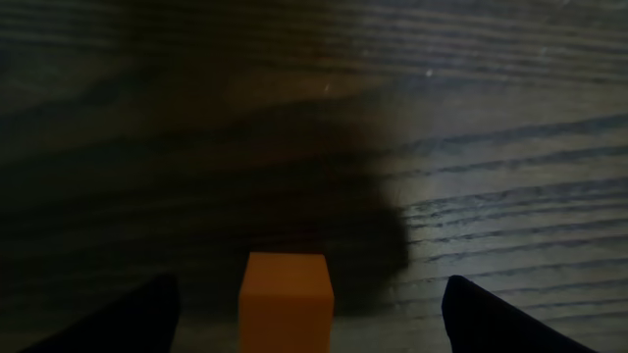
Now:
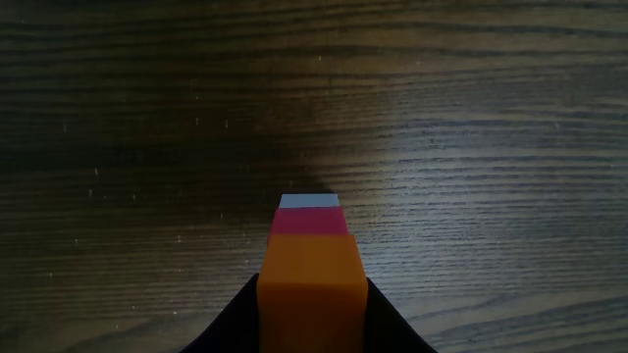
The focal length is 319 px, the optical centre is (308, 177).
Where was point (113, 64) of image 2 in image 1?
out of view
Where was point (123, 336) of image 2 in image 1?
[334, 116]
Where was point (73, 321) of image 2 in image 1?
[257, 72]
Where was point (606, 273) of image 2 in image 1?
out of view
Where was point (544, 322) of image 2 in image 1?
out of view
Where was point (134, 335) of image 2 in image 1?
[355, 116]
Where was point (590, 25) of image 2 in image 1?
out of view
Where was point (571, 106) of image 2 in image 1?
out of view
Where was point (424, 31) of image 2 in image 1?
out of view
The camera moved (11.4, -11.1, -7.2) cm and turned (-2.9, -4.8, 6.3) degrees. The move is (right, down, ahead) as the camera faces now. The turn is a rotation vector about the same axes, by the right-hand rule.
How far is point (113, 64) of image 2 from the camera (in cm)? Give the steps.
In image 1: out of view, so can't triangulate
Depth by eye ≈ 13.5 cm
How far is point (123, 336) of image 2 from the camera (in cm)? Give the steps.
In image 1: (334, 116)
Lens distortion: small
With the camera's turn undone = (334, 116) rotated by (2.9, 4.8, -6.3) degrees = (354, 94)
Parallax in y = 94 - 336 = -242 px
Pixels from centre = 94 - 177 = -83 px
Depth = (focal length * move down - pixels from centre * move ahead) / parallax = (319 * (-11.1) - (-83) * (-7.2)) / (-242) = (-3540.9 - 597.6) / (-242) = -4138.5 / (-242) = 17.1 cm
